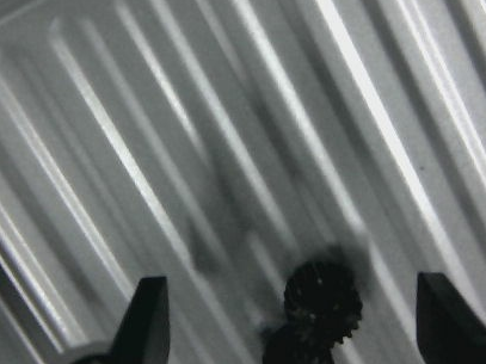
Input: Can you estimate how wide the small black toothed gear at (323,301) actually is in mm? Use a full sentence.
Output: The real width of the small black toothed gear at (323,301) is roughly 22 millimetres.
Input: Camera distance of the small black toothed gear at (323,301) in mm? Use a full sentence.
Output: The camera's distance to the small black toothed gear at (323,301) comes out to 157 millimetres.
